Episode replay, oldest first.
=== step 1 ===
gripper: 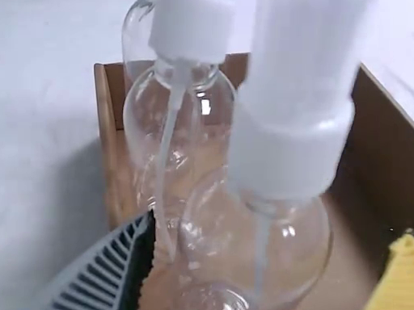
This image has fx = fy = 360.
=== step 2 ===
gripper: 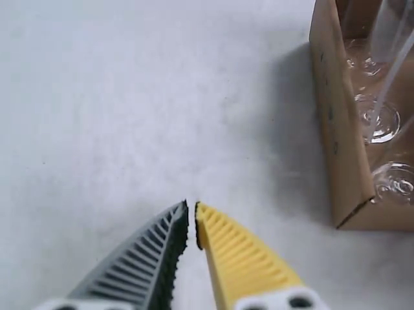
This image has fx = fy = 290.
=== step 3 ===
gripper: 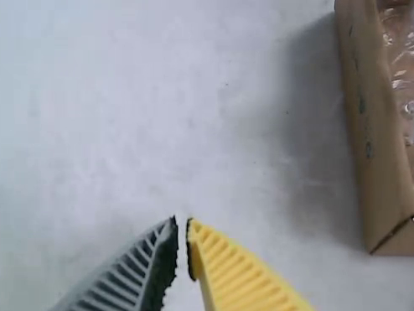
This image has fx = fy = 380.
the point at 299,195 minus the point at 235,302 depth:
0.085 m
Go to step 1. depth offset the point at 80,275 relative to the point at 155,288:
-0.081 m
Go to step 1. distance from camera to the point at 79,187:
0.218 m
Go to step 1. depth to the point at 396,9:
0.471 m
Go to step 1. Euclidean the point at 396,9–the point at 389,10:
0.015 m
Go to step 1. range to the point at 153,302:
0.169 m
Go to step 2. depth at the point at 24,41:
0.264 m
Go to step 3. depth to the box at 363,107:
0.167 m
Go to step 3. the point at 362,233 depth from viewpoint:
0.169 m
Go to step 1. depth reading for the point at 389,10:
0.464 m
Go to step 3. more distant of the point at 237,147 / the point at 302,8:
The point at 302,8
